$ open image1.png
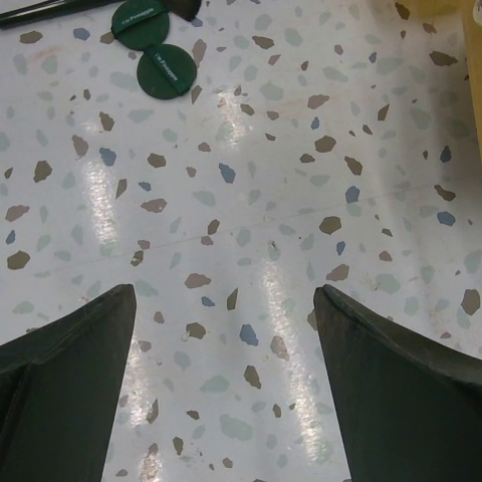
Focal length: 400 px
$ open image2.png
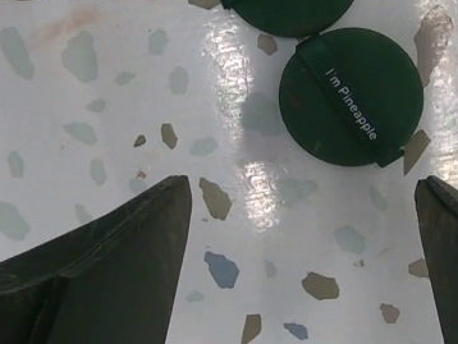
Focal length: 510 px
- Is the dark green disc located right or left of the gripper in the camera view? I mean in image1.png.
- Left.
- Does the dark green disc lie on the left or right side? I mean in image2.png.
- Right.
